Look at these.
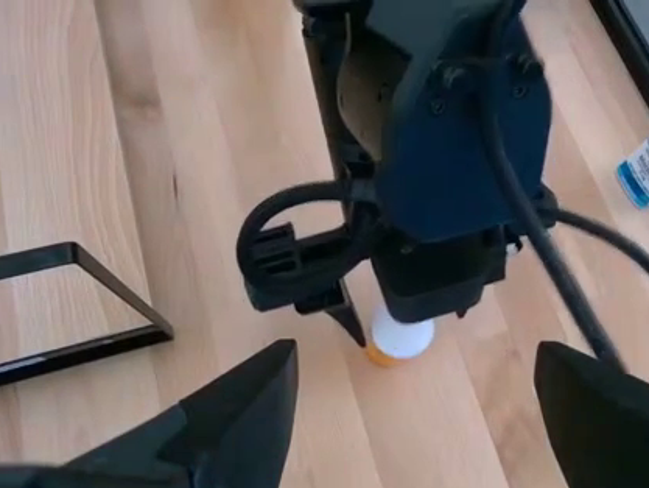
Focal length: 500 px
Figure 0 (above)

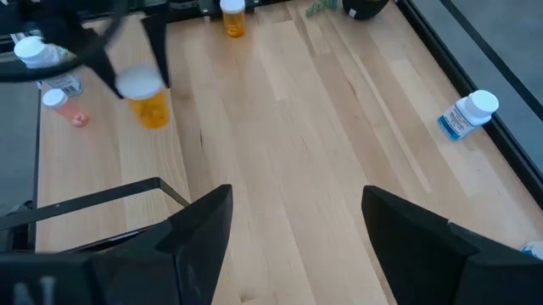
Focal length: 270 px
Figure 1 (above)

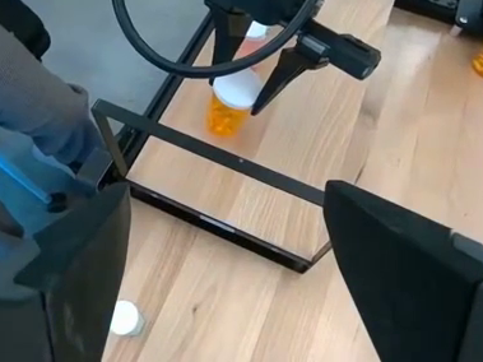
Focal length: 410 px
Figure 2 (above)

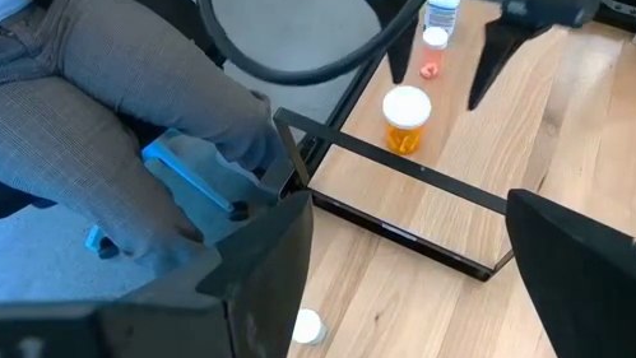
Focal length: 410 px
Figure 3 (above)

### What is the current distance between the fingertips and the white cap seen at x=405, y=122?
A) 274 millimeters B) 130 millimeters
A

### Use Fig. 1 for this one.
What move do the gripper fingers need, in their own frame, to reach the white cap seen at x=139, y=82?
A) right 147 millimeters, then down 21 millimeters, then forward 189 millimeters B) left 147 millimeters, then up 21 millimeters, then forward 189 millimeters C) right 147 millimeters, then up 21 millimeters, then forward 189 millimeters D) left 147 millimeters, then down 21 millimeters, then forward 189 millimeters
B

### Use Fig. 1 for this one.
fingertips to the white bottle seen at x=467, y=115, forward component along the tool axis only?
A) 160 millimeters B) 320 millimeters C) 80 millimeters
B

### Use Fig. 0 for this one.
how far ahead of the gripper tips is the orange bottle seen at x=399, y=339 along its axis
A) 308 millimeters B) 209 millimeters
B

